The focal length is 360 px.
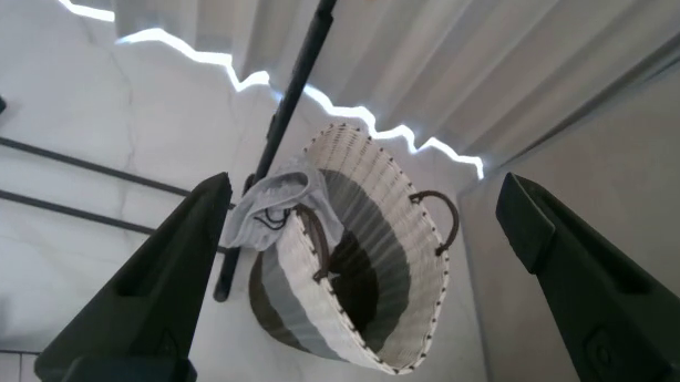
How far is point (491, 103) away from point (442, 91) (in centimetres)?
19.7

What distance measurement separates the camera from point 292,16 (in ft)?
3.814

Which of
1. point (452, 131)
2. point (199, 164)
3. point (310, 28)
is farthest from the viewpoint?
point (452, 131)

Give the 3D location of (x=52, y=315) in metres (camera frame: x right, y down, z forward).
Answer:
(-0.650, 0.281, 0.791)

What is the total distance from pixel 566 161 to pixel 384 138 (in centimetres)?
67.1

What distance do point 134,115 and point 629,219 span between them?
146.4cm

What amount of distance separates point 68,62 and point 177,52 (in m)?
0.339

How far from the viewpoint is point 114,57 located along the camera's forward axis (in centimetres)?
118.4

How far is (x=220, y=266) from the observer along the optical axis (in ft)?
3.240

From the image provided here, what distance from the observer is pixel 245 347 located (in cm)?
91.9

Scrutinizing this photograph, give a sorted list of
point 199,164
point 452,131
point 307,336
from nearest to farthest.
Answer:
1. point 307,336
2. point 199,164
3. point 452,131

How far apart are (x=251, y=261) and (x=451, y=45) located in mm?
947

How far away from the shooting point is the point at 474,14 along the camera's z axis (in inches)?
43.43

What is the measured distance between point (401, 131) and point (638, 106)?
80.1cm

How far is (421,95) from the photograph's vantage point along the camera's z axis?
4.553 ft

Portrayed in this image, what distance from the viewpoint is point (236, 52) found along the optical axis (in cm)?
128.5

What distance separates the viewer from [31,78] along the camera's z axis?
3.409ft

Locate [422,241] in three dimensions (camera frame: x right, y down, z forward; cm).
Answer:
(18.4, 11.4, 80.2)

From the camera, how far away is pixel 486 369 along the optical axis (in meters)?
1.162

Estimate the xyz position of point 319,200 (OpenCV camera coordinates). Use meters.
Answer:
(-0.035, 0.017, 0.605)

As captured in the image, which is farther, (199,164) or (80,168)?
(199,164)

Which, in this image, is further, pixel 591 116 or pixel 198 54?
pixel 198 54

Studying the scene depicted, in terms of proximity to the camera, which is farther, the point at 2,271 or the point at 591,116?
the point at 591,116
